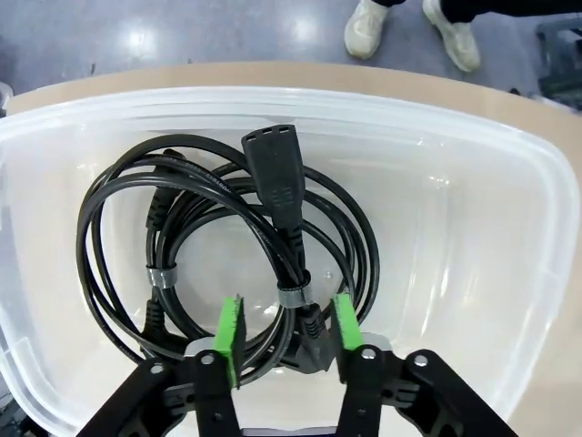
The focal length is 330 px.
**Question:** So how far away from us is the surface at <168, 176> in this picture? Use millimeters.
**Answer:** approximately 150 millimeters

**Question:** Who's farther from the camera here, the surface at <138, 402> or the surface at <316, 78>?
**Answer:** the surface at <316, 78>

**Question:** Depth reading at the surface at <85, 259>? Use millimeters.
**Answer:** approximately 188 millimeters

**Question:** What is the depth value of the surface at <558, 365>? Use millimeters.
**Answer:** approximately 269 millimeters

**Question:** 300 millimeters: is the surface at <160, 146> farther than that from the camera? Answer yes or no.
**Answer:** no

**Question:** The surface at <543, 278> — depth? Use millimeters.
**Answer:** approximately 131 millimeters

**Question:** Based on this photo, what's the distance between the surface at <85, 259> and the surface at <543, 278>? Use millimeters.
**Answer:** approximately 270 millimeters

